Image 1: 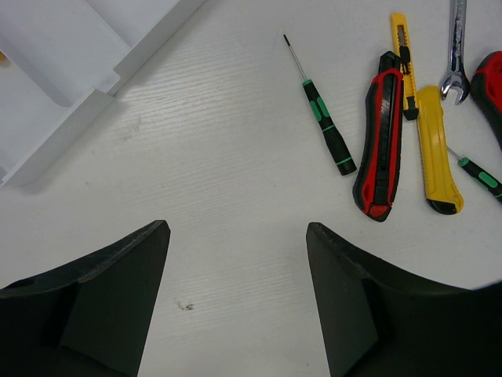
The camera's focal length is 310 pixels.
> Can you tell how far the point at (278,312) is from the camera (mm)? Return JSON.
{"answer_mm": 323}
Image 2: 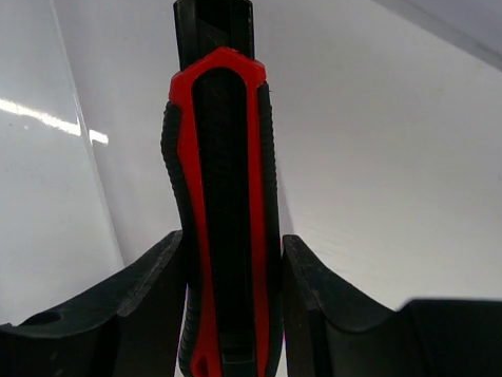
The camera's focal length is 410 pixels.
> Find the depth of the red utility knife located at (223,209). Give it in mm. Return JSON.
{"answer_mm": 130}
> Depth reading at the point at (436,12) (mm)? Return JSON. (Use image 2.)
{"answer_mm": 334}
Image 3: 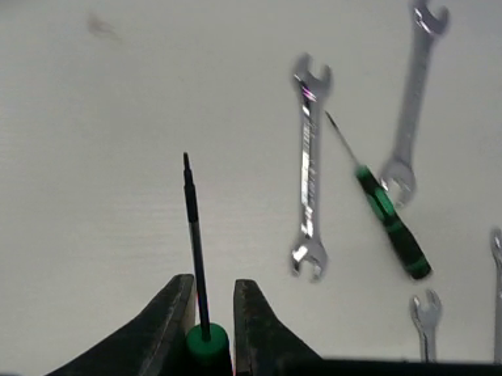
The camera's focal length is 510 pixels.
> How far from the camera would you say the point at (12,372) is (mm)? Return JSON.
{"answer_mm": 253}
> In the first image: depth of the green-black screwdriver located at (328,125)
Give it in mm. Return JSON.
{"answer_mm": 290}
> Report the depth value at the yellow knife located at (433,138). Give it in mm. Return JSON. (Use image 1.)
{"answer_mm": 292}
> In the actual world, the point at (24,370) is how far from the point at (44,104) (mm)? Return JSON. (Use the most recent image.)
{"answer_mm": 142}
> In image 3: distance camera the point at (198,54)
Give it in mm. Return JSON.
{"answer_mm": 329}
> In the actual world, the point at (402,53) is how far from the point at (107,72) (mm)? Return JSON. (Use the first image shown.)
{"answer_mm": 282}
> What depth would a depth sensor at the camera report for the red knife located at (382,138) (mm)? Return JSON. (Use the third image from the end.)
{"answer_mm": 286}
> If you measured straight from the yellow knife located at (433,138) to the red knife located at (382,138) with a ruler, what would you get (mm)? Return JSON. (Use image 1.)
{"answer_mm": 52}
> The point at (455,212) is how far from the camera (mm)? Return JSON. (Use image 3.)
{"answer_mm": 430}
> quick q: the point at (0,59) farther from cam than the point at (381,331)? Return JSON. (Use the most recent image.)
{"answer": false}
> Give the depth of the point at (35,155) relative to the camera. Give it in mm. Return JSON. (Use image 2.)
{"answer_mm": 226}
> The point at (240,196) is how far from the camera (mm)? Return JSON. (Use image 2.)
{"answer_mm": 130}
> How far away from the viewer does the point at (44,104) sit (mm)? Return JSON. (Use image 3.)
{"answer_mm": 278}
